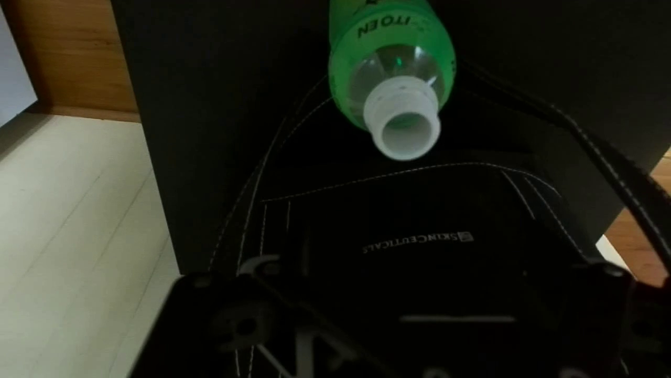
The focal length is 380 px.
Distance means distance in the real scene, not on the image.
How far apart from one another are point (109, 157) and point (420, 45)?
2.483ft

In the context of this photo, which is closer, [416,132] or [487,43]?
[416,132]

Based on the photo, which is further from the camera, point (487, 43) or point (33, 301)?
point (33, 301)

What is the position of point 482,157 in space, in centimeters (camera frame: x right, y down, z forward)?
(14.1, -3.2, 37.8)

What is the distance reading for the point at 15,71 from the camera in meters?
0.776

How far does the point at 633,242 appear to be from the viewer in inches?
44.18

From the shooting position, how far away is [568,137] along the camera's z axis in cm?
40.2

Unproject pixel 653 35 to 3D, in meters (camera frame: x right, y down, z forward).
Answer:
(0.268, -0.131, 0.327)

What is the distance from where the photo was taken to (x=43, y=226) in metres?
0.612

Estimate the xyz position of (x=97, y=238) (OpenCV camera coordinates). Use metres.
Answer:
(-0.380, 0.076, 0.606)

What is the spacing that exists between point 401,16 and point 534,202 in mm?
242

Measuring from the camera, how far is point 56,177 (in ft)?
2.286

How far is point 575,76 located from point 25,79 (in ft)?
3.232

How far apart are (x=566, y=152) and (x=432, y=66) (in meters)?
0.313

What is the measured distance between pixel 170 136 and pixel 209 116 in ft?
0.185

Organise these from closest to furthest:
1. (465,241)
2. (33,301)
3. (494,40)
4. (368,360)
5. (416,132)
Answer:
(368,360)
(416,132)
(465,241)
(494,40)
(33,301)

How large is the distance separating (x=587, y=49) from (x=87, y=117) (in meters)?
0.931

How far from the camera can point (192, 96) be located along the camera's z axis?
39.4 cm

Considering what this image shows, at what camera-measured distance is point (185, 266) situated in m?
0.570

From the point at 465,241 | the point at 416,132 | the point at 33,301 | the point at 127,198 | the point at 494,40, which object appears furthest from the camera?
the point at 127,198

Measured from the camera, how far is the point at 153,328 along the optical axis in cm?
9.0

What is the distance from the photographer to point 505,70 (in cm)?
35.9
